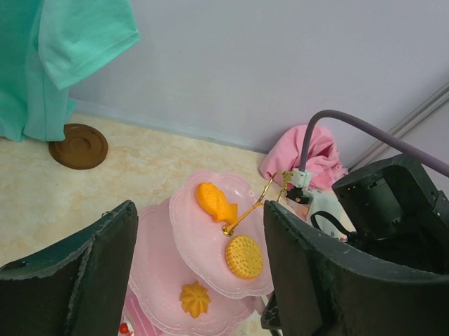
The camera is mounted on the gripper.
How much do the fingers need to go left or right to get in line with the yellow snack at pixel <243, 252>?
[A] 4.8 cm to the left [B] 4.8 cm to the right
[B] 4.8 cm to the right
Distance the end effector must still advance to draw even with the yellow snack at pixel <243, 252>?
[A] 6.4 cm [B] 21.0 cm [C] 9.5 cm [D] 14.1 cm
[A] 6.4 cm
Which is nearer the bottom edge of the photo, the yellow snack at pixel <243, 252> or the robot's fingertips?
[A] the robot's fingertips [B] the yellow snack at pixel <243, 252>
[B] the yellow snack at pixel <243, 252>
